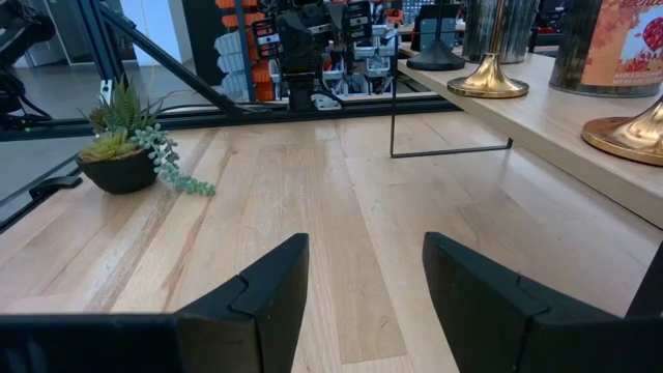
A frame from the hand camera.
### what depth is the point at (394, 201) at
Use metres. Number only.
0.422

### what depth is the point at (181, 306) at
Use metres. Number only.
0.286

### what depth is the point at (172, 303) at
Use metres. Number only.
0.288

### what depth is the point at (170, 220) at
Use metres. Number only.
0.404

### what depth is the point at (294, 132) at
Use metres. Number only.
0.671

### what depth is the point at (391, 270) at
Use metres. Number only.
0.314

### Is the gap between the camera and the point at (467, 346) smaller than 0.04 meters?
No

